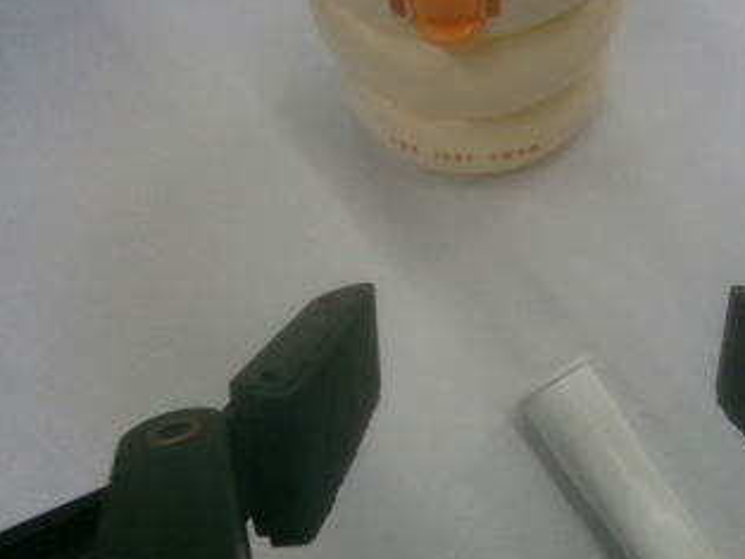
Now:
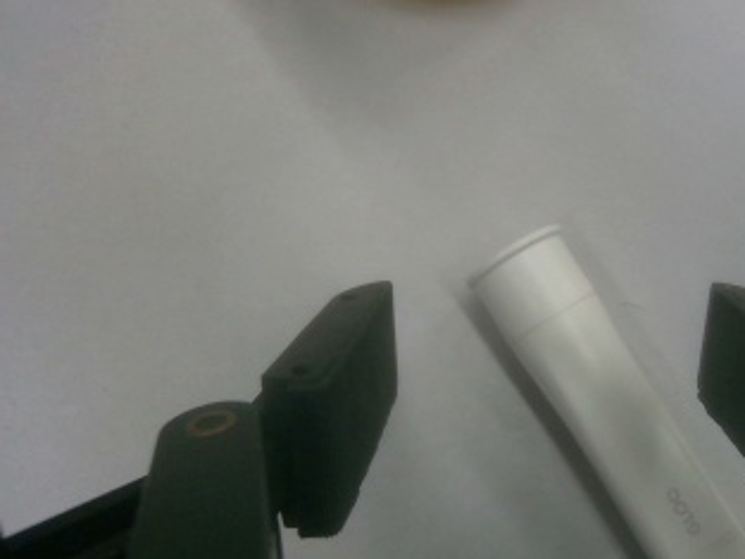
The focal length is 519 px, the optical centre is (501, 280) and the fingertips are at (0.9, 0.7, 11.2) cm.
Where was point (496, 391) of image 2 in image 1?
[542, 491]
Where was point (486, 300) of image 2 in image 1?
[533, 418]
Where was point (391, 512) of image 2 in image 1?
out of view
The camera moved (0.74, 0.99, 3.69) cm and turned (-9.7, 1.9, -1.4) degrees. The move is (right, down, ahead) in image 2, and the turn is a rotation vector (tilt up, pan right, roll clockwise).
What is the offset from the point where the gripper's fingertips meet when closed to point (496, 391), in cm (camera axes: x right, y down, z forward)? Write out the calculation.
Same point in image 1: (542, 491)
Lens distortion: small
With the camera's turn undone = (542, 491) rotated by (9.7, -1.9, 1.4) degrees = (519, 395)
Parallax in x = 519 − 496 = 23 px
Pixels from centre = 519 − 501 = 18 px
Depth = (focal length × move right − pixels from centre × move ahead) / parallax = (519 × 0.74 − 18 × 3.69) / 23 = (384.06 − 66.42) / 23 = 317.64 / 23 = 13.8 cm
Right of the camera = (x − centre x) × depth / focal length = (496 − 501) × 13.8 / 519 = -0.1 cm
Down from the camera = (y − centre y) × depth / focal length = (391 − 280) × 13.8 / 519 = 3.0 cm
Offset = (right, down, depth) − fingertips = (-0.1, 3.0, 13.8) − (0.9, 0.7, 11.2) = (-1.0, 2.3, 2.6) cm
If I closed now, would that point be between the fingertips? no
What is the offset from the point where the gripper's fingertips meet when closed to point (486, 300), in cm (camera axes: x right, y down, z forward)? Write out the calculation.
Same point in image 1: (533, 418)
Lens distortion: small
With the camera's turn undone = (533, 418) rotated by (9.7, -1.9, 1.4) degrees = (513, 328)
Parallax in y = 328 − 300 = 28 px
Pixels from centre = 328 − 280 = 48 px
Depth = (focal length × move down − pixels from centre × move ahead) / parallax = (519 × 0.99 − 48 × 3.69) / 28 = (513.81 − 177.12) / 28 = 336.69 / 28 = 12.0 cm
Right of the camera = (x − centre x) × depth / focal length = (486 − 501) × 12.0 / 519 = -0.3 cm
Down from the camera = (y − centre y) × depth / focal length = (300 − 280) × 12.0 / 519 = 0.5 cm
Offset = (right, down, depth) − fingertips = (-0.3, 0.5, 12.0) − (0.9, 0.7, 11.2) = (-1.2, -0.2, 0.8) cm
If I closed now, would that point be between the fingertips? maybe
